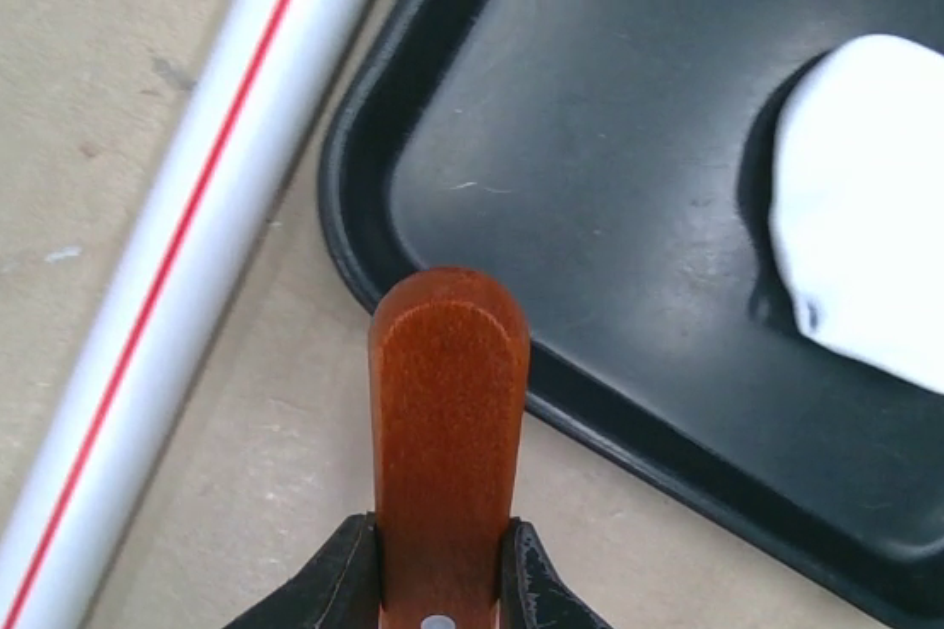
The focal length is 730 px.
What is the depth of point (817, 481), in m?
0.22
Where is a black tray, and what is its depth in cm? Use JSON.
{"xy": [547, 147], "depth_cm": 19.3}
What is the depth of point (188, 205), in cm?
16.0
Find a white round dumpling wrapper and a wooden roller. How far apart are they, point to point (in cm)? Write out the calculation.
White round dumpling wrapper: pixel (924, 275), depth ≈ 19.8 cm
Wooden roller: pixel (447, 329), depth ≈ 11.2 cm
Gap in the image plane ≈ 12.9 cm
Depth gap = 19.8 - 11.2 = 8.6 cm
Straight-line distance = √(gap in the image plane² + depth gap²) = √(12.9² + 8.6²) = 15.5 cm
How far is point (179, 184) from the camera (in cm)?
15.9
